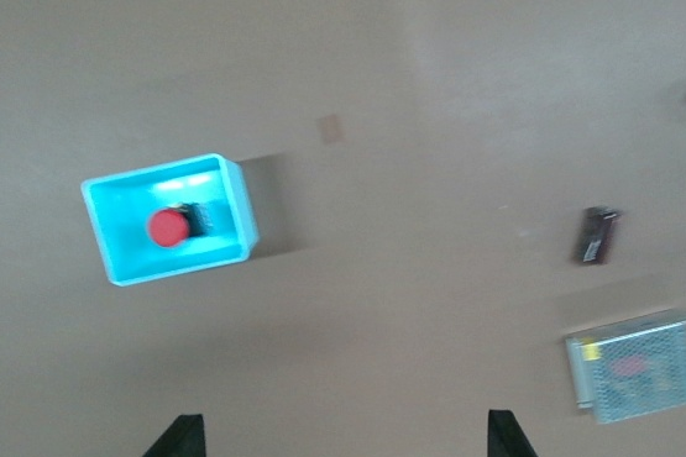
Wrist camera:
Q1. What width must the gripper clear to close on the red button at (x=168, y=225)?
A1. around 38 mm

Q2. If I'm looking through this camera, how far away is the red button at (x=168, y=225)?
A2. around 467 mm

